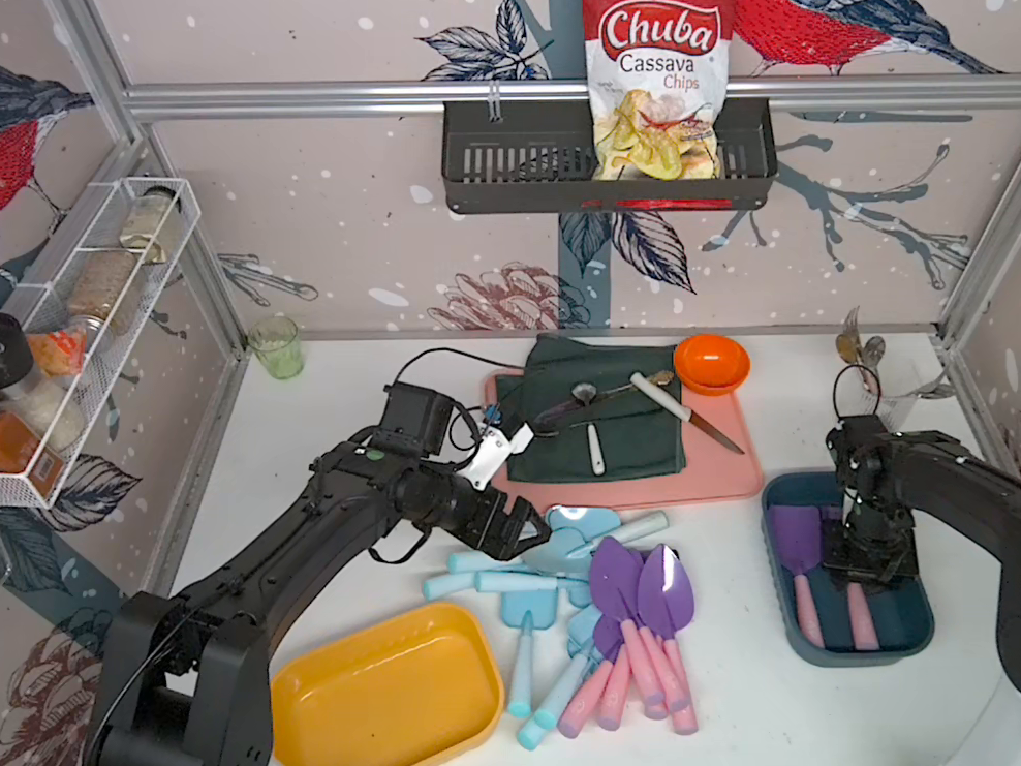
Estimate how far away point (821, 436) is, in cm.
110.0
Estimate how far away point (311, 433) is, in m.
1.10
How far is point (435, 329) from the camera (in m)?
1.28
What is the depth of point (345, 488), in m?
0.61
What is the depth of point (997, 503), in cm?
56.9
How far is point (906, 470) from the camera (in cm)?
68.9
